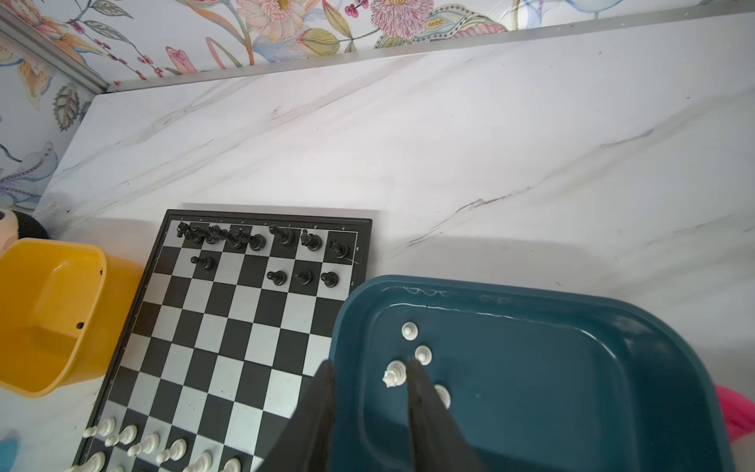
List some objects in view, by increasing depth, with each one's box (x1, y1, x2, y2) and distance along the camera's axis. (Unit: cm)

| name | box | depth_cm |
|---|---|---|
| white chess piece | [382, 360, 407, 387] | 22.6 |
| dark teal plastic tray | [330, 276, 734, 472] | 22.8 |
| white chess piece | [401, 322, 418, 341] | 25.4 |
| white chess piece | [156, 439, 187, 465] | 26.8 |
| black chess piece | [320, 272, 339, 288] | 27.3 |
| white chess piece | [127, 432, 160, 457] | 27.8 |
| black chess piece | [328, 240, 349, 259] | 28.4 |
| black chess piece | [294, 270, 313, 285] | 28.4 |
| white chess piece | [105, 425, 138, 447] | 28.8 |
| black chess piece | [267, 270, 287, 286] | 29.3 |
| black chess piece | [300, 229, 322, 251] | 29.4 |
| white chess piece | [83, 417, 116, 438] | 29.8 |
| black and white chessboard | [75, 210, 372, 472] | 30.0 |
| black chess piece | [269, 225, 295, 245] | 31.0 |

